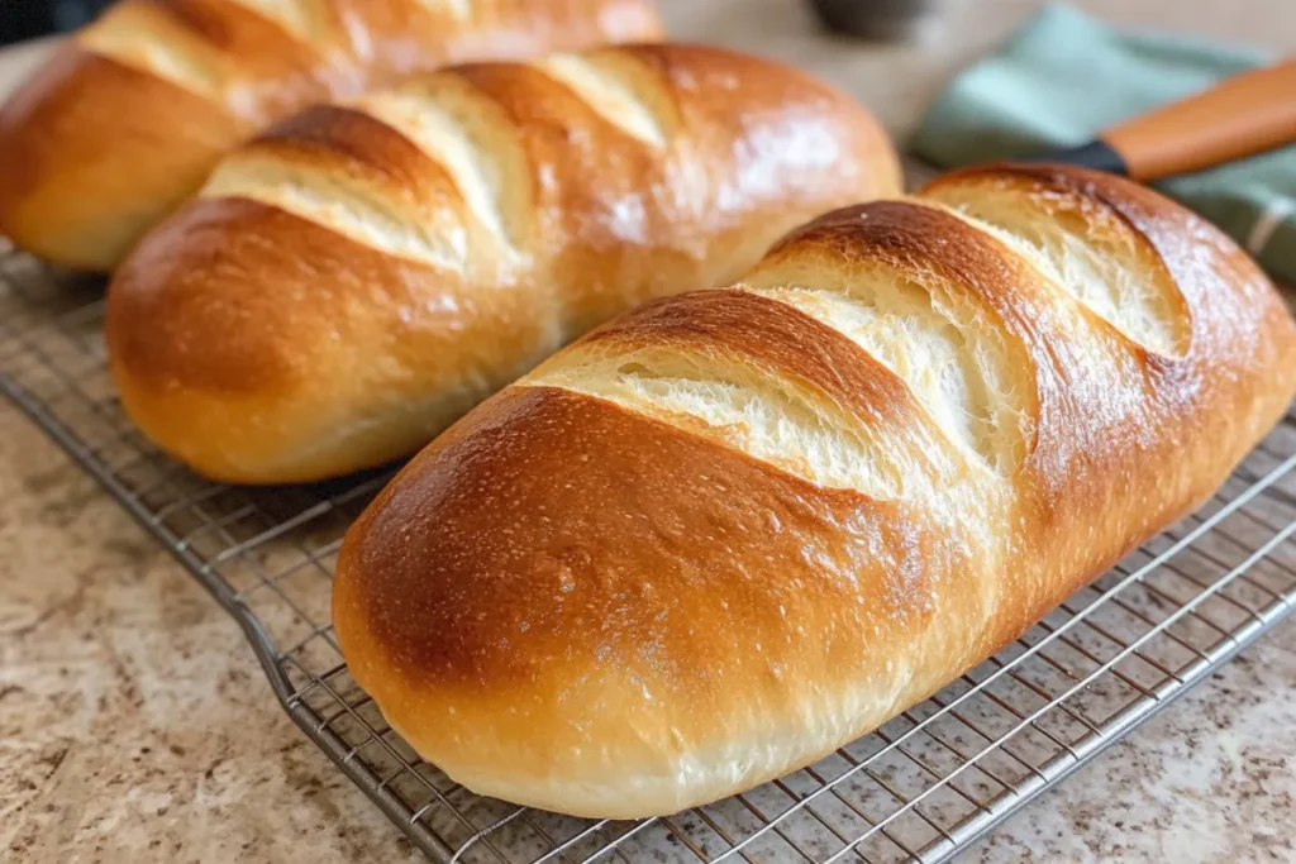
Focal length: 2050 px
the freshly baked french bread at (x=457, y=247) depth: 24.4 in
